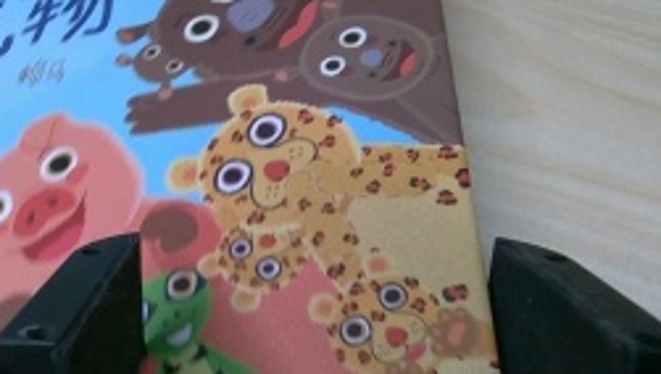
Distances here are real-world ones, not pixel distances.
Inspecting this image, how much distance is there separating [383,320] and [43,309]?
5.1cm

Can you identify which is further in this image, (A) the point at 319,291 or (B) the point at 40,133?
(B) the point at 40,133

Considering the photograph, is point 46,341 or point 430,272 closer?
point 46,341

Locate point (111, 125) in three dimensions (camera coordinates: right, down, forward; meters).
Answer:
(-0.057, -0.016, 0.144)

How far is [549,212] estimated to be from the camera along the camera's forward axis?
0.452 feet

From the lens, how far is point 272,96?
0.446 feet

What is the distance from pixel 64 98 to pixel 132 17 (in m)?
0.03

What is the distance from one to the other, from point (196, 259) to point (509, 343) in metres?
0.06

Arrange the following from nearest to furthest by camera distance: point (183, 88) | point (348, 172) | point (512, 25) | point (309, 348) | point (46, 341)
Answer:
point (46, 341) → point (309, 348) → point (348, 172) → point (183, 88) → point (512, 25)

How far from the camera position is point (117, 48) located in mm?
164

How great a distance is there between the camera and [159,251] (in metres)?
0.11

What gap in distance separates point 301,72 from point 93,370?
9.0 centimetres

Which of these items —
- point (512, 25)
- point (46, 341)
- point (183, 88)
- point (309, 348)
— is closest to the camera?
point (46, 341)

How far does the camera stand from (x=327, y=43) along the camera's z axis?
0.476 feet

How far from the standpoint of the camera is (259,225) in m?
0.11

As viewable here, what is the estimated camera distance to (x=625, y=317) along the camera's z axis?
0.236ft

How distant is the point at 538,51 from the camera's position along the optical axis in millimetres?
165

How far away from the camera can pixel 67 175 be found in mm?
135

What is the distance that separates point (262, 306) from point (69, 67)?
109mm

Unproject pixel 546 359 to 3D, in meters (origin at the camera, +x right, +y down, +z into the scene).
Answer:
(0.029, 0.024, 0.081)

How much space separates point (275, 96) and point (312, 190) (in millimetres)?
34

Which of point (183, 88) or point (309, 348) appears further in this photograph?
point (183, 88)

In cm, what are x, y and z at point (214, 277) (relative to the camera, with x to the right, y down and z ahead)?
(-2.1, 1.7, 10.2)
